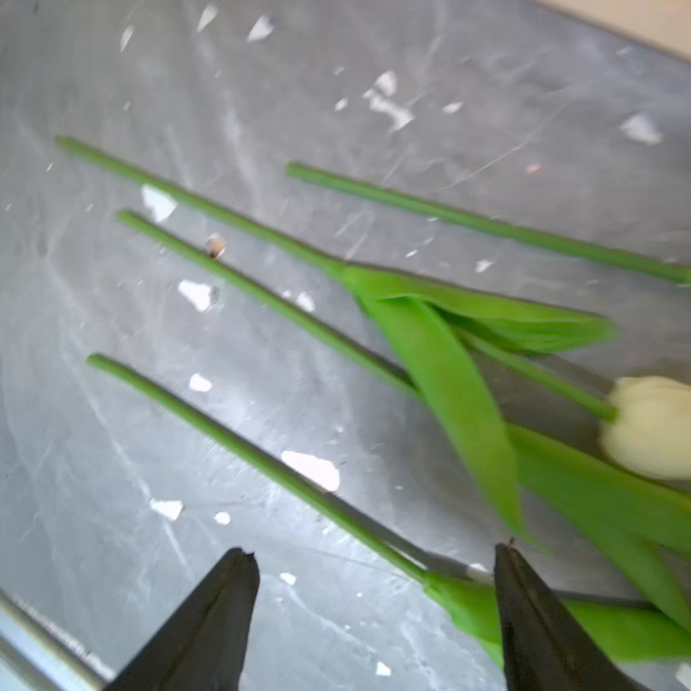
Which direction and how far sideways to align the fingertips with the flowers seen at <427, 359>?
Best guess: 22 mm to the right.

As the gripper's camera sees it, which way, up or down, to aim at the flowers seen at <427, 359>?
Nudge it up.

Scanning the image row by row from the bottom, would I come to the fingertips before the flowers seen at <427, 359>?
Yes.

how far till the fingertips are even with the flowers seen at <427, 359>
Close to 61 mm.

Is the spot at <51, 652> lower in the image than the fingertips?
Yes.

